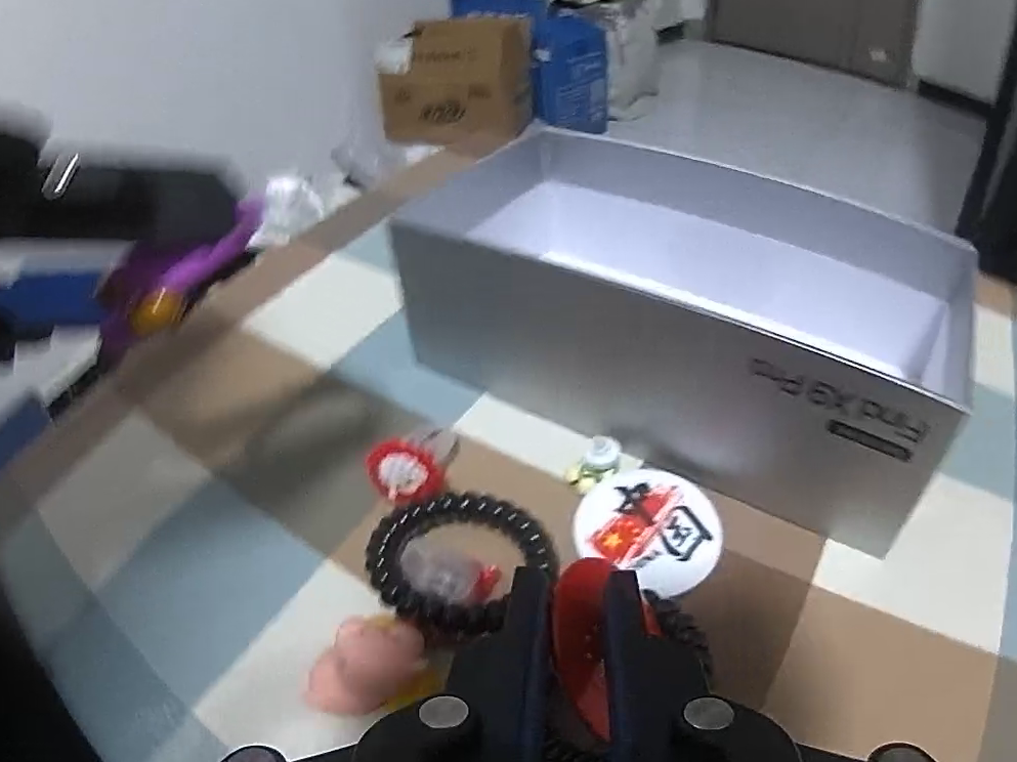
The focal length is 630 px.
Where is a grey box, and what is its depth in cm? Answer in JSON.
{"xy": [767, 339], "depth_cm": 14.5}
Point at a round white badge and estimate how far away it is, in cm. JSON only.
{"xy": [642, 519], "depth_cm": 17.5}
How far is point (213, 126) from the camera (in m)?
0.83
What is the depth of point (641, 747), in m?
0.07
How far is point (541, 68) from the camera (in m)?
1.13
